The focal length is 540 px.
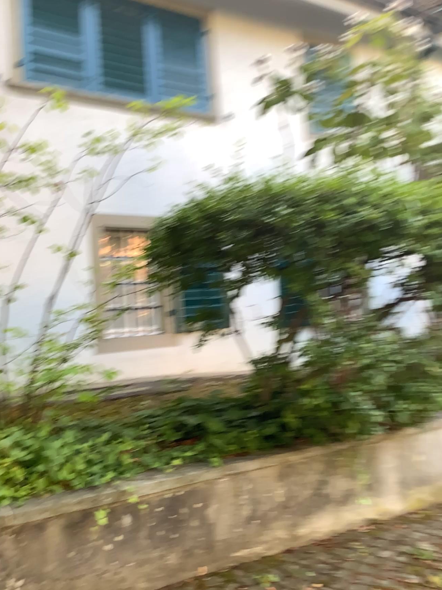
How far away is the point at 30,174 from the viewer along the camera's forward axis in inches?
101

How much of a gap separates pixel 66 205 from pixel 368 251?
1667mm

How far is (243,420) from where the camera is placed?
3.25 meters

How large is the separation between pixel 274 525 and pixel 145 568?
2.46 ft

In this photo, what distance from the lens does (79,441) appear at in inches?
113

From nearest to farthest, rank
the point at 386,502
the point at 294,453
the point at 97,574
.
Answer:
the point at 97,574 < the point at 294,453 < the point at 386,502

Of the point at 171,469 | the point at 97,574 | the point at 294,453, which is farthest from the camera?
the point at 294,453

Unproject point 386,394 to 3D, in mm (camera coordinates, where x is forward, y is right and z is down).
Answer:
(2946, 891, 535)

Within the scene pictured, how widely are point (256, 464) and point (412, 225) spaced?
1468mm

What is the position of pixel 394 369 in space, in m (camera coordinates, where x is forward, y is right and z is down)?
(2.94, 0.93, 0.40)

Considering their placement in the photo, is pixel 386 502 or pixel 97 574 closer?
pixel 97 574

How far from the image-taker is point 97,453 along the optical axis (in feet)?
8.90

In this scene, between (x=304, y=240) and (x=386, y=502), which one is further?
(x=386, y=502)

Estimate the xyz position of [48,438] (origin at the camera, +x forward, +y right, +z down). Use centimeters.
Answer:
(276, -87, 72)

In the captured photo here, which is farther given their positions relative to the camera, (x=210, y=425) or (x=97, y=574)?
(x=210, y=425)

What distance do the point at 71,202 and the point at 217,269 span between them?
93cm

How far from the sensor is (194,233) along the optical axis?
280 centimetres

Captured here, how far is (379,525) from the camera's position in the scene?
324 cm

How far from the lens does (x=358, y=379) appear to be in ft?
9.46

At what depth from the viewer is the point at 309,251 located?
2557 millimetres

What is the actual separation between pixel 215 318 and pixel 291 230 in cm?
110

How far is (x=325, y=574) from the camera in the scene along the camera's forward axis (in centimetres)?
266

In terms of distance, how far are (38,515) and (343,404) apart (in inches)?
59.5
